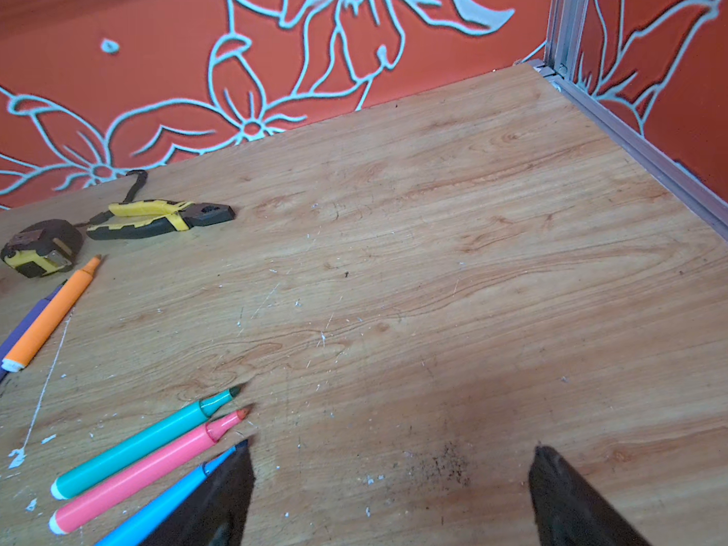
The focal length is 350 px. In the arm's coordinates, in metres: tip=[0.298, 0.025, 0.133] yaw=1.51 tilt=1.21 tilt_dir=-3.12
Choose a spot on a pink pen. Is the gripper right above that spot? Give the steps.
Pink pen: at (130, 480)
Going straight down, the gripper lands at: (437, 531)
Error right in the image ≈ -0.187 m
Error up in the image ≈ 0.029 m
Image right, in the arm's axes = (cos(yaw), sin(yaw)) = (cos(1.51), sin(1.51)) = (0.061, 0.998)
Image up, in the arm's axes = (-sin(yaw), cos(yaw)) = (-0.998, 0.061)
Move = error right × image right + error up × image up = -0.187 × (0.061, 0.998) + 0.029 × (-0.998, 0.061) = (-0.040, -0.185) m
Goal = tip + move = (0.298, 0.025) + (-0.040, -0.185) = (0.258, -0.160) m
Distance to move = √((-0.040)² + (-0.185)²) = 0.189 m
Lined up (within 0.02 m)? 0.189 ≥ 0.02, so no
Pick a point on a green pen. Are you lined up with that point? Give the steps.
Green pen: at (195, 414)
Going straight down, the gripper lands at: (437, 531)
Error right in the image ≈ -0.156 m
Error up in the image ≈ 0.065 m
Image right, in the arm's axes = (cos(yaw), sin(yaw)) = (cos(1.51), sin(1.51)) = (0.061, 0.998)
Image up, in the arm's axes = (-sin(yaw), cos(yaw)) = (-0.998, 0.061)
Move = error right × image right + error up × image up = -0.156 × (0.061, 0.998) + 0.065 × (-0.998, 0.061) = (-0.074, -0.152) m
Goal = tip + move = (0.298, 0.025) + (-0.074, -0.152) = (0.224, -0.127) m
Distance to move = √((-0.074)² + (-0.152)²) = 0.169 m
Lined up (within 0.02 m)? 0.169 ≥ 0.02, so no
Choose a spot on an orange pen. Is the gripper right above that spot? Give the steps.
Orange pen: at (20, 356)
Going straight down, the gripper lands at: (437, 531)
Error right in the image ≈ -0.349 m
Error up in the image ≈ 0.125 m
Image right, in the arm's axes = (cos(yaw), sin(yaw)) = (cos(1.51), sin(1.51)) = (0.061, 0.998)
Image up, in the arm's axes = (-sin(yaw), cos(yaw)) = (-0.998, 0.061)
Move = error right × image right + error up × image up = -0.349 × (0.061, 0.998) + 0.125 × (-0.998, 0.061) = (-0.146, -0.341) m
Goal = tip + move = (0.298, 0.025) + (-0.146, -0.341) = (0.152, -0.316) m
Distance to move = √((-0.146)² + (-0.341)²) = 0.371 m
Lined up (within 0.02 m)? 0.371 ≥ 0.02, so no
